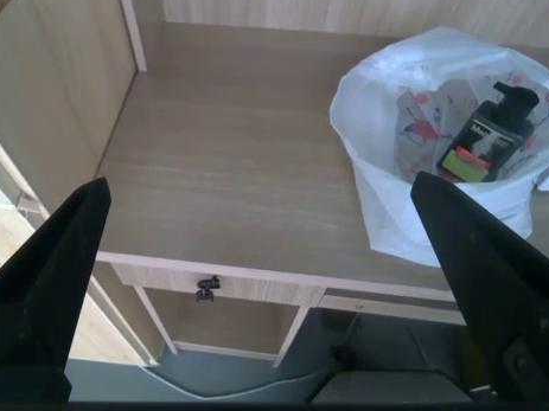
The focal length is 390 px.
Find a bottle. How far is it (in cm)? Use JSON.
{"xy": [498, 128], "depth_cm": 42.6}
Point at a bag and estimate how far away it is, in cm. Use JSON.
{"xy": [414, 90], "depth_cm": 56.4}
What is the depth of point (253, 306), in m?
0.988
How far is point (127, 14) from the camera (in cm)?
53.7
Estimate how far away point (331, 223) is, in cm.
46.2
